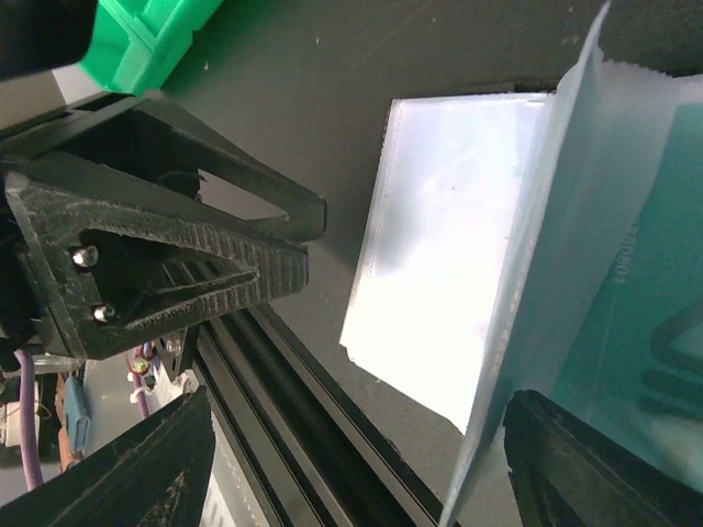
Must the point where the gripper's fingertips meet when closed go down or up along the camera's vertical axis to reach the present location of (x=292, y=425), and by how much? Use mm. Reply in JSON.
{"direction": "down", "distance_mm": 47}

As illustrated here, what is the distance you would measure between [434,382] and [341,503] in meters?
0.084

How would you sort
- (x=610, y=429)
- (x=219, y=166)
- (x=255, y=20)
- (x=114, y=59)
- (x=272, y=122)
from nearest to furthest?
(x=610, y=429) < (x=219, y=166) < (x=272, y=122) < (x=255, y=20) < (x=114, y=59)

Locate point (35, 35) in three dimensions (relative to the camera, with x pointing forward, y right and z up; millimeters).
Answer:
(117, -86, 63)

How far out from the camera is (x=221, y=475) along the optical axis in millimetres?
269

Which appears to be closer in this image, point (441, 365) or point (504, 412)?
point (504, 412)

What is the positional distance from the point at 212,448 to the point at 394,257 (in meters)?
0.083

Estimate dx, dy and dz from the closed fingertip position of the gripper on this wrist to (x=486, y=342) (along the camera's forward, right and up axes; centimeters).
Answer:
(2.5, 3.6, 1.2)

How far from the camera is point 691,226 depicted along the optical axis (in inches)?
3.34

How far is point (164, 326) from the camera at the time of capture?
0.455 feet

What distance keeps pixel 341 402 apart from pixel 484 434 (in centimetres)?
8.9

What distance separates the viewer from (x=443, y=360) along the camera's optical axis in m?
0.132

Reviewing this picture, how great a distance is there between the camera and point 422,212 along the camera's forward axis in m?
0.139

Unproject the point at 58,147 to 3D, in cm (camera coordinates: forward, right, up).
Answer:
(12.1, -8.2, 3.3)

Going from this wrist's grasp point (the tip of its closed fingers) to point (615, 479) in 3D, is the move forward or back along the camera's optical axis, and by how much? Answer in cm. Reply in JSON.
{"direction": "back", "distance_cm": 3.8}

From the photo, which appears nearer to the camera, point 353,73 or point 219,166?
point 219,166

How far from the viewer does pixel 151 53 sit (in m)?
0.321

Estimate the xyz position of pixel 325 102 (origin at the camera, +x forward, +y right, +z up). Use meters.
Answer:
(0.203, -0.010, 0.077)

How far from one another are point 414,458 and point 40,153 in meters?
0.150

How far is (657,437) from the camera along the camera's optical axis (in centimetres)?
8.9

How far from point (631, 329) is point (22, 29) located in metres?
0.167

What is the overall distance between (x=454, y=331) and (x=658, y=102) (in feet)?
0.246

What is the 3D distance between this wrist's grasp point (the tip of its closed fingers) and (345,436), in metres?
0.098

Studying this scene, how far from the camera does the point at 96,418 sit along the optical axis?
1.991 ft

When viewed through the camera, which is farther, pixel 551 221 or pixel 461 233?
pixel 461 233

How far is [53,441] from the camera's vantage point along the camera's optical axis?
110.0 centimetres

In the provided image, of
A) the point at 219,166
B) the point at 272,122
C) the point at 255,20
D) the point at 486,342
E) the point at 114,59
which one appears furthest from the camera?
the point at 114,59
